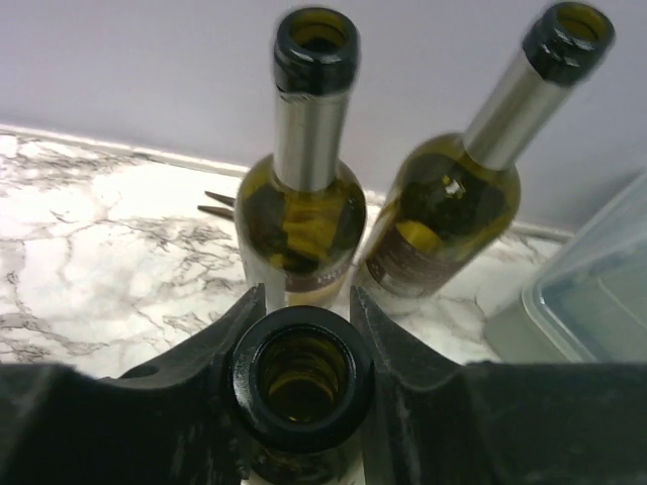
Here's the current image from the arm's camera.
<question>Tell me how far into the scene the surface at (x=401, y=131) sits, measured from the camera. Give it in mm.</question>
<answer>370</answer>
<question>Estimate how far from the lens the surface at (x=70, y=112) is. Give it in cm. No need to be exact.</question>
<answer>42</answer>
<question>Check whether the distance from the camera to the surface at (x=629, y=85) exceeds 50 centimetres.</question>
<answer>No.</answer>
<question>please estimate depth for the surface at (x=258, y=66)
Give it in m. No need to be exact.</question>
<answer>0.33</answer>
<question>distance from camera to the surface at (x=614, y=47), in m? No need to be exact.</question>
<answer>0.27</answer>
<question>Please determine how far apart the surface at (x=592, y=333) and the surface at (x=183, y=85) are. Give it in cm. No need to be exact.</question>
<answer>39</answer>
